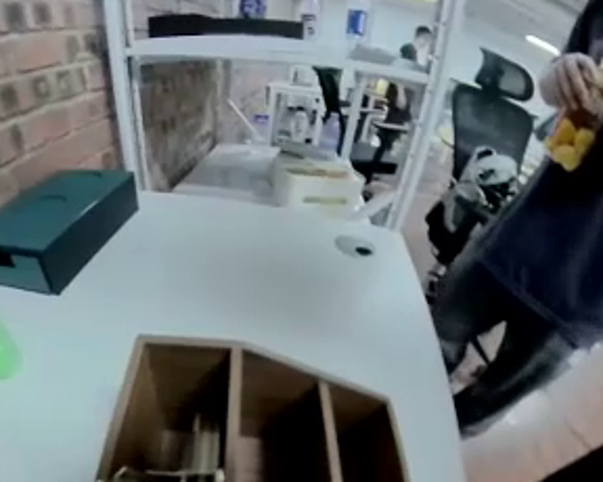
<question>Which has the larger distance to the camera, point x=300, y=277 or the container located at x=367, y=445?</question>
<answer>Point x=300, y=277</answer>
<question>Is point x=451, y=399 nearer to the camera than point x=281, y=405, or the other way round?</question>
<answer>Point x=281, y=405</answer>
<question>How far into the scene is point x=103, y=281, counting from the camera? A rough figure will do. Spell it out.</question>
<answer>Thirty-two centimetres</answer>
